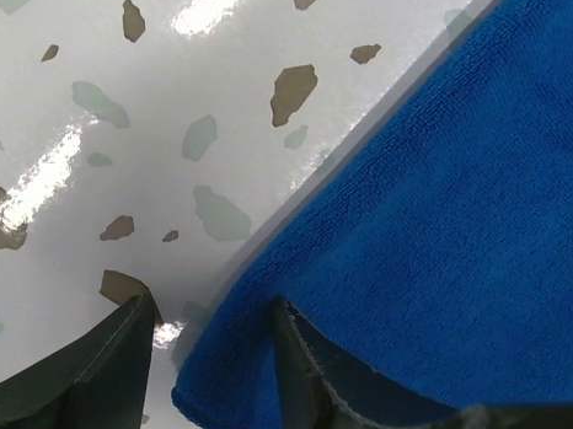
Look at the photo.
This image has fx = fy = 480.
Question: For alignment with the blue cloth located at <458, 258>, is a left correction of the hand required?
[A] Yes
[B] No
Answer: B

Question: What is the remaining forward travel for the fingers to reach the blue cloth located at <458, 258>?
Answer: 15 mm

